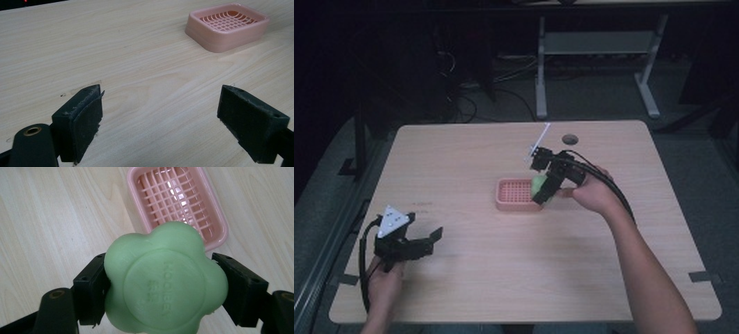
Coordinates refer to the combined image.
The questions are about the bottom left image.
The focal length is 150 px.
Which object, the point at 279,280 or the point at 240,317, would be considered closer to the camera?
the point at 240,317

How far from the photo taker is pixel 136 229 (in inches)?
7.73

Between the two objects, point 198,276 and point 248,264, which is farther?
point 248,264

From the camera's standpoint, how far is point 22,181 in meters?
0.202

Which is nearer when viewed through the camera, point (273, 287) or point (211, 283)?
point (211, 283)

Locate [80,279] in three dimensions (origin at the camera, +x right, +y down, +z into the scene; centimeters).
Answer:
(-2.9, 1.3, 6.5)

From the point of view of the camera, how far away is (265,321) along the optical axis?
0.208 feet

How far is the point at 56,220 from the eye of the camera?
7.82 inches

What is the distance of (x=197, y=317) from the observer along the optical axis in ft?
0.220

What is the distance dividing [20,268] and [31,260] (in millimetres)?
18

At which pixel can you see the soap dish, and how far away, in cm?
(180,202), 18.3 cm

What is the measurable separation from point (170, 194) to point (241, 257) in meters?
0.121

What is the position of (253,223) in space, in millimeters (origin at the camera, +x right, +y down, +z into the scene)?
(139, -35, 195)

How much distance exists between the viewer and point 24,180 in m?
0.202

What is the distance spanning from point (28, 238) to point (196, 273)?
0.222 metres

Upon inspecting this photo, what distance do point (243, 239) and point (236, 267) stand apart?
14.5 cm

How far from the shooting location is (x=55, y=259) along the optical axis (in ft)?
0.639

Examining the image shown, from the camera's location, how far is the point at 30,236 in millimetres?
197
